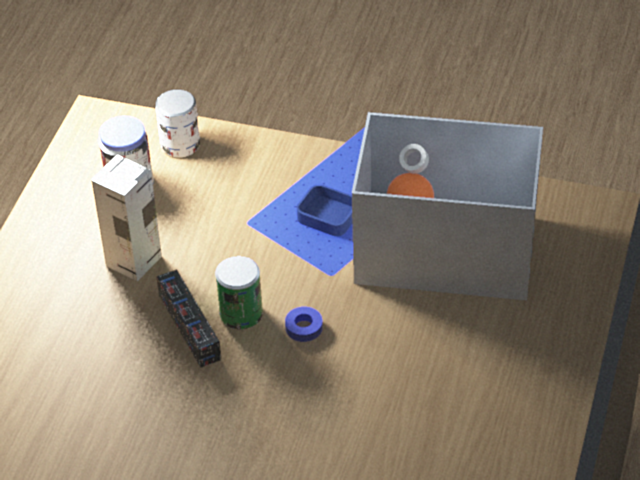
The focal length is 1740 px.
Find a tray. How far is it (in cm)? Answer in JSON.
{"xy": [325, 210], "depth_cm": 314.3}
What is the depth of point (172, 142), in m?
3.225
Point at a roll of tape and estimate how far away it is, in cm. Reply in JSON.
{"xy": [407, 152], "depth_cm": 298.6}
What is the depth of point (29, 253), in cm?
309.3
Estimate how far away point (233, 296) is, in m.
2.889
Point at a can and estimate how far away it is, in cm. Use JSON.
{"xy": [178, 123], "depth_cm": 319.0}
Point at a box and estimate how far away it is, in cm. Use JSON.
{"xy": [189, 318], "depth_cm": 290.8}
